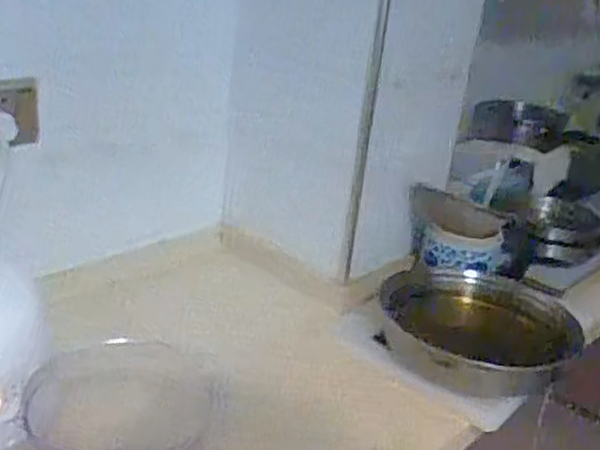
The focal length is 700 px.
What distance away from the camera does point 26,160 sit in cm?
95.9

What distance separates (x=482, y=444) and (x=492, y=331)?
0.261 m

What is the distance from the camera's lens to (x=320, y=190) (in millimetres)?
1037

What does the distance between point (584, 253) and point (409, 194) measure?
0.440 m

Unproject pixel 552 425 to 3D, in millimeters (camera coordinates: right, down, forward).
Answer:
(326, 260, 921)

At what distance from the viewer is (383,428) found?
85.6 cm

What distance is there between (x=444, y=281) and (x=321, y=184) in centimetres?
24.5

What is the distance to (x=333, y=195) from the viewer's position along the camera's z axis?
1042 millimetres

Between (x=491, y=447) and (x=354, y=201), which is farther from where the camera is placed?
(x=354, y=201)

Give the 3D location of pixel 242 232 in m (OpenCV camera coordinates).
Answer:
(-0.101, 0.013, 1.222)

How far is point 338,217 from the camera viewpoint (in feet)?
3.541

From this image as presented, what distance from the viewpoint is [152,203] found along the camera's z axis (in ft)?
3.854

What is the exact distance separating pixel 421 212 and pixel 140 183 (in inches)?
17.55

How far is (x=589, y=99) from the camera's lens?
6.147ft

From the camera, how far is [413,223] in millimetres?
1085

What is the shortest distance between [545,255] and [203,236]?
0.604m

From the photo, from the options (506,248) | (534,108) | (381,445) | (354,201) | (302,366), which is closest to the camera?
(381,445)

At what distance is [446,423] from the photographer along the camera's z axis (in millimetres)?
877

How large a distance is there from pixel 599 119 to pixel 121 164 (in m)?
1.362

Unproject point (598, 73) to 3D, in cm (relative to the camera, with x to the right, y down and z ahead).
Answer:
(77.4, -39.3, 185.2)

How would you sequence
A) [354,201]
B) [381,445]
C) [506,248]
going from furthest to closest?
[506,248]
[354,201]
[381,445]

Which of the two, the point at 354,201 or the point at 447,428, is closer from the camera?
the point at 447,428

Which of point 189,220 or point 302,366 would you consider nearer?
point 302,366
